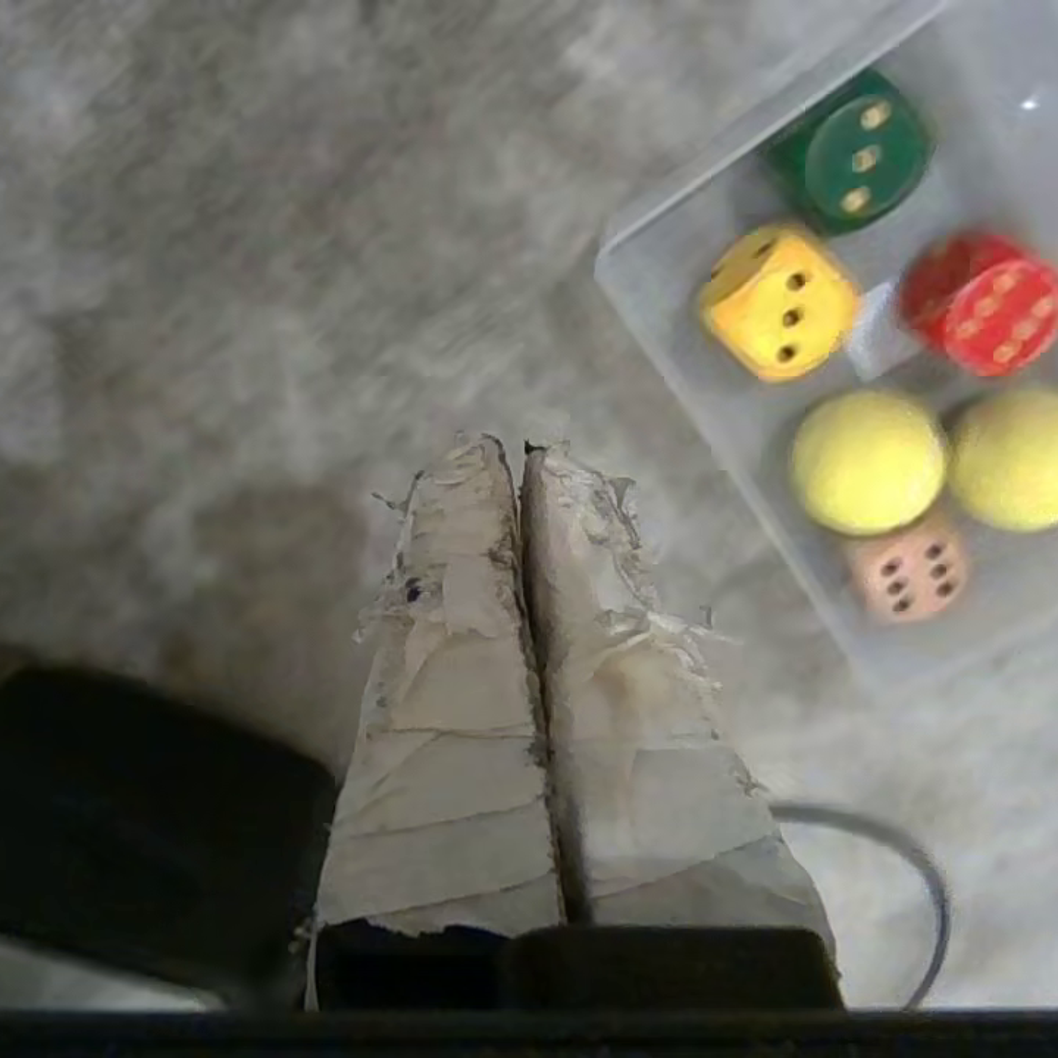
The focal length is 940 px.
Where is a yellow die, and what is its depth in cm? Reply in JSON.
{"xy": [778, 300], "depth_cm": 37.8}
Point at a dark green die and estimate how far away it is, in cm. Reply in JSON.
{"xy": [848, 152], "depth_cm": 35.5}
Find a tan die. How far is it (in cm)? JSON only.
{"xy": [904, 570], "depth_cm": 43.8}
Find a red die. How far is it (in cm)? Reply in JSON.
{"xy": [986, 303], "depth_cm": 38.5}
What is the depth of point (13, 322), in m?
0.437
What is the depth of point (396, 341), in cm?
44.0
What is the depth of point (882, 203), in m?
0.364
